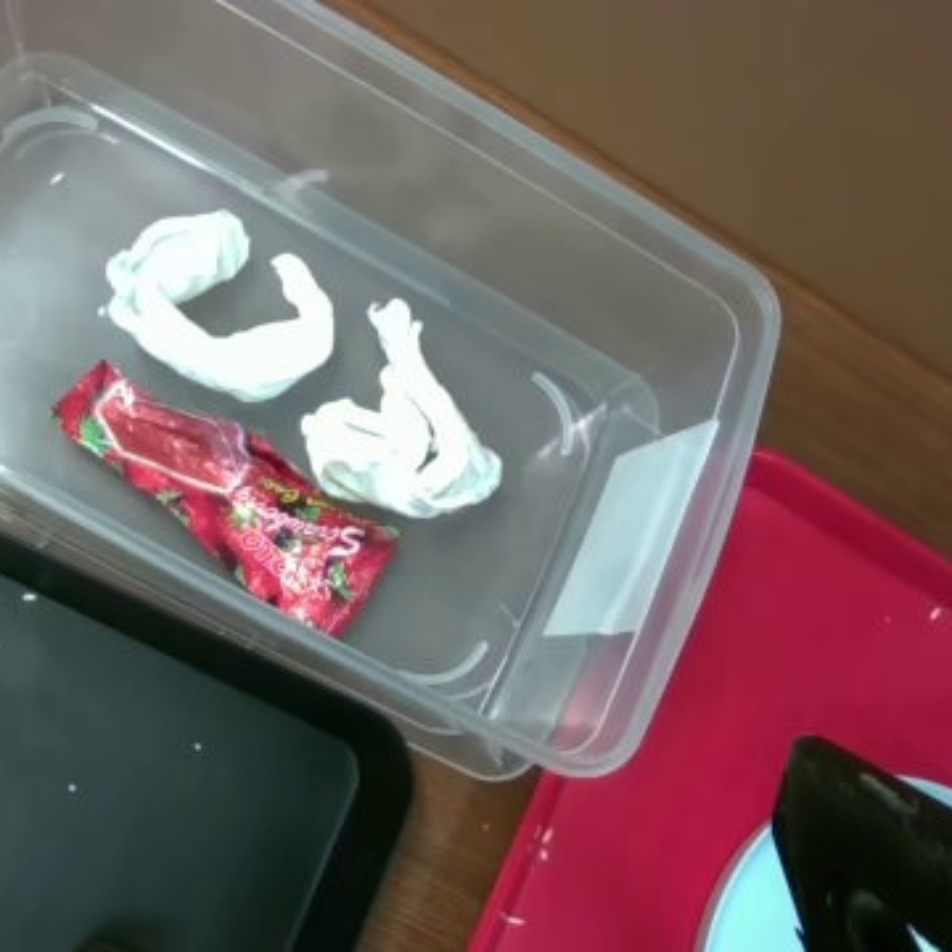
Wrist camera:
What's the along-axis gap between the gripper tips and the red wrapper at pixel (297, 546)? 20.7 centimeters
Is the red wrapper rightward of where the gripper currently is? no
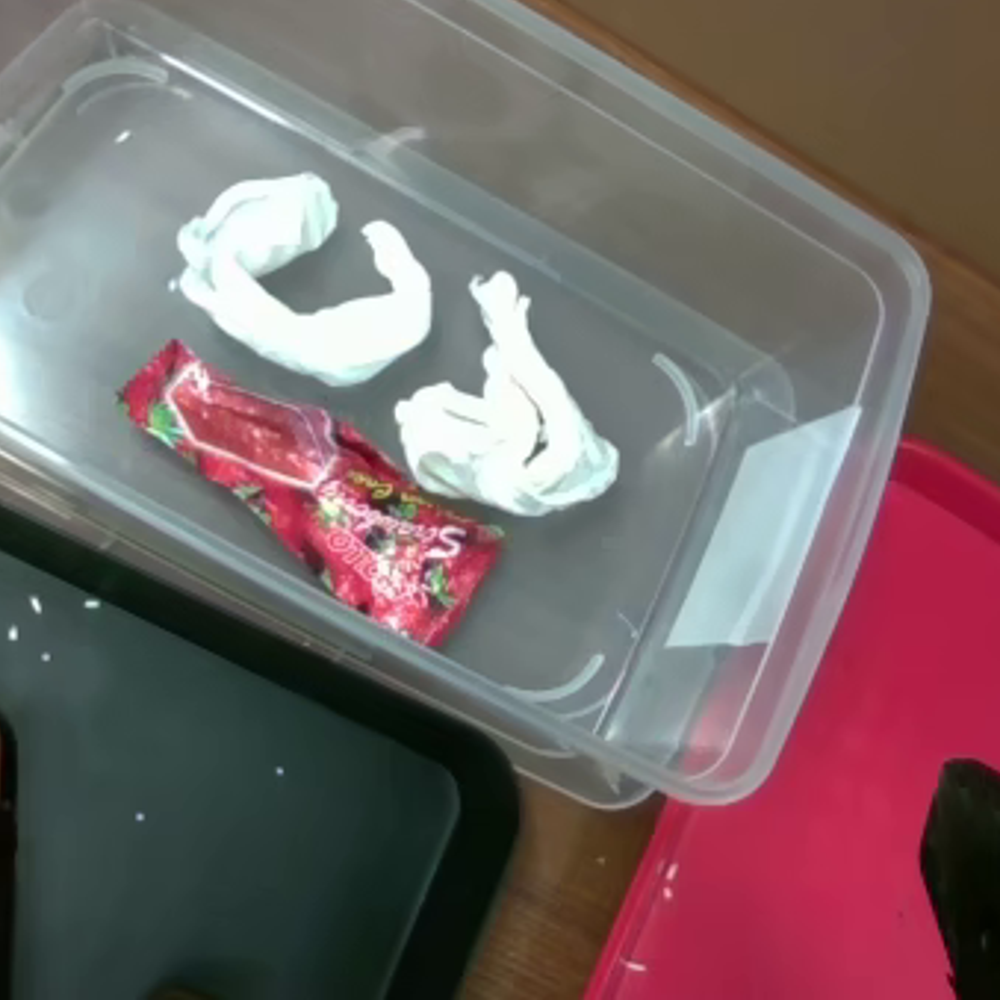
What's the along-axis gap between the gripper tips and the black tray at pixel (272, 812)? 15.6 centimeters
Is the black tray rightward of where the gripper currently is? no
